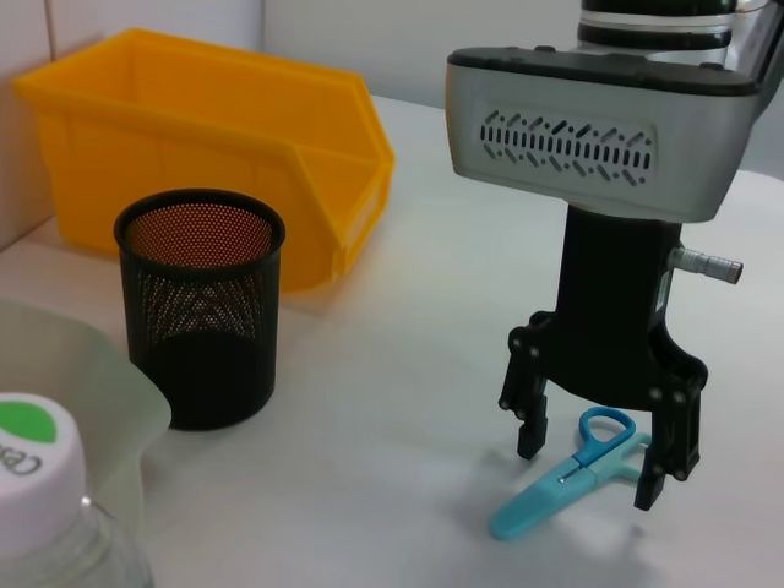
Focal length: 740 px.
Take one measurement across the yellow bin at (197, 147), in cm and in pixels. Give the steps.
Actual size: about 24.4 cm
Edge pixels: (36, 126), (388, 197)
Apparent size = sqrt((388 - 36)^2 + (197 - 126)^2) = 359 px
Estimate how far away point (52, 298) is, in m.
0.483
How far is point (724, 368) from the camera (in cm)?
50.1
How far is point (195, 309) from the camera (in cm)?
35.7
